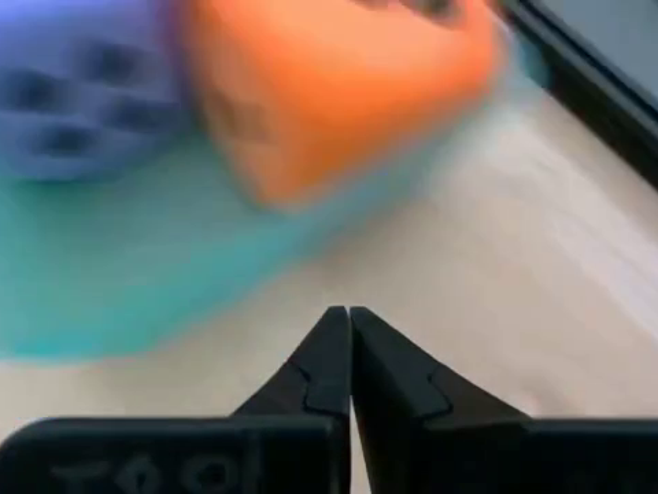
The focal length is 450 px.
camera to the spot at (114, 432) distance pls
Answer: 0.034 m.
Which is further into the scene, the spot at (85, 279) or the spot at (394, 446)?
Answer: The spot at (85, 279).
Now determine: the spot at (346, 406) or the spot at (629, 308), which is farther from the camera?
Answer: The spot at (629, 308).
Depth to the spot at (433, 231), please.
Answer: 0.198 m.
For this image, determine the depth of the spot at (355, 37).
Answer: 0.122 m.
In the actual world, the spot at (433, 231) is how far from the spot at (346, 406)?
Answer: 0.147 m.
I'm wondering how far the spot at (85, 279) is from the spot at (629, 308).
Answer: 0.227 m.
